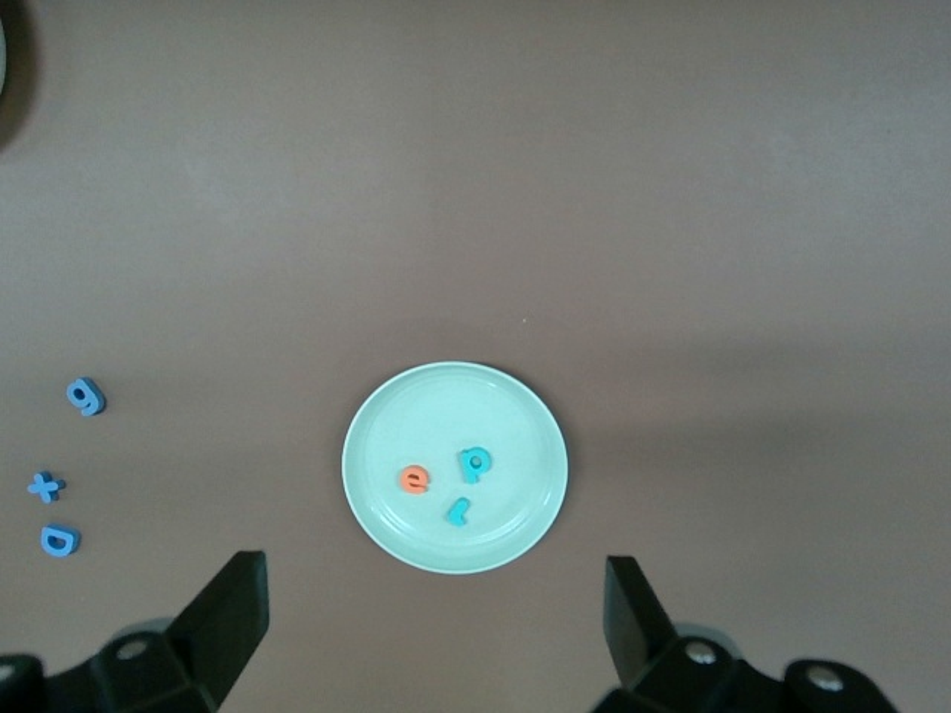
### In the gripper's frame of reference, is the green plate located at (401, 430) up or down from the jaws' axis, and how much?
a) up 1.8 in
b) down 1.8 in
b) down 1.8 in

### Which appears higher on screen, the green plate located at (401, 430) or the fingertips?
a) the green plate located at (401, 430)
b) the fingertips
a) the green plate located at (401, 430)

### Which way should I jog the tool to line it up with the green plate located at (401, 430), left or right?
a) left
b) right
a) left

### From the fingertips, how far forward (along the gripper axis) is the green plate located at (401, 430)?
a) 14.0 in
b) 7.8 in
a) 14.0 in

